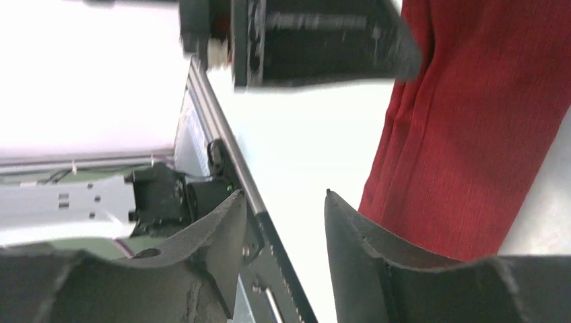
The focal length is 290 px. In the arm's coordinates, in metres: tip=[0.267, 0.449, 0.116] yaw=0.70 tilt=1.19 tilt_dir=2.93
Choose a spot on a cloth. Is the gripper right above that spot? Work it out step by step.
Cloth: at (475, 116)
Where the gripper would land: (384, 182)
Error right in the picture ≈ 0.050 m
Error up in the picture ≈ 0.042 m
Picture right, in the arm's axes = (cos(yaw), sin(yaw)) = (cos(0.70), sin(0.70)) = (0.765, 0.644)
Picture up, in the arm's axes = (-sin(yaw), cos(yaw)) = (-0.644, 0.765)
Move = error right × picture right + error up × picture up = 0.050 × (0.765, 0.644) + 0.042 × (-0.644, 0.765) = (0.011, 0.064) m
Goal = tip + move = (0.267, 0.449) + (0.011, 0.064) = (0.278, 0.513) m
Length of the move = √(0.011² + 0.064²) = 0.065 m
Lined up (within 0.02 m)? 0.065 ≥ 0.02, so no
